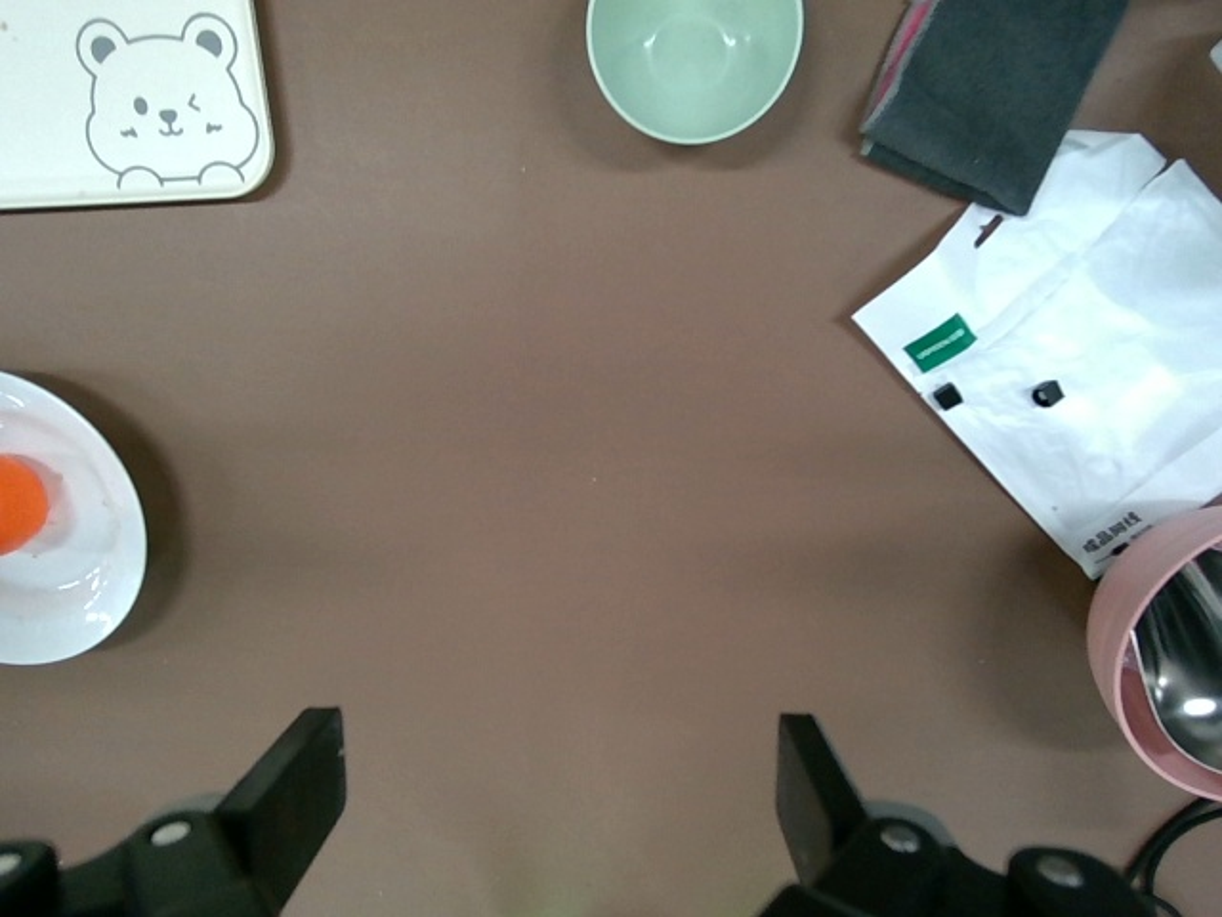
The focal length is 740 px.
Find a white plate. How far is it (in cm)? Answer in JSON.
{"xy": [69, 587], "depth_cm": 56.0}
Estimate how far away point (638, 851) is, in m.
0.611
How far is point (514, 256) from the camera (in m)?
0.495
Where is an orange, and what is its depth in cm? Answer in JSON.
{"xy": [23, 495], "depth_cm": 52.0}
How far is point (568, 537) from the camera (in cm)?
54.4
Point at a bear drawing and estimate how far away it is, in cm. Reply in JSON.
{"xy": [172, 119], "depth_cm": 48.0}
